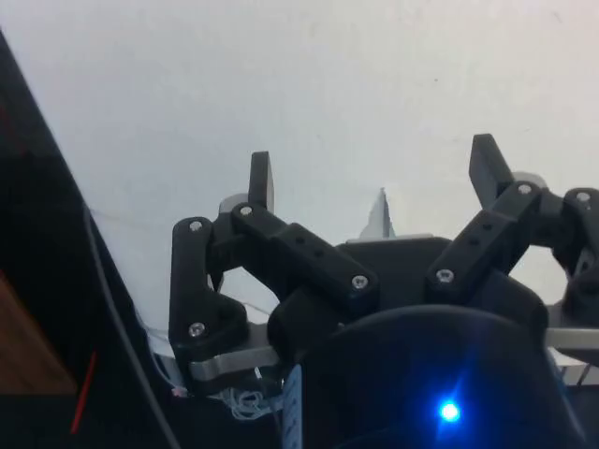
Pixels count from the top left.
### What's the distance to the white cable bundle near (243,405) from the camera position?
Along the camera's viewing axis, the white cable bundle near (243,405) is 109.0 cm out.

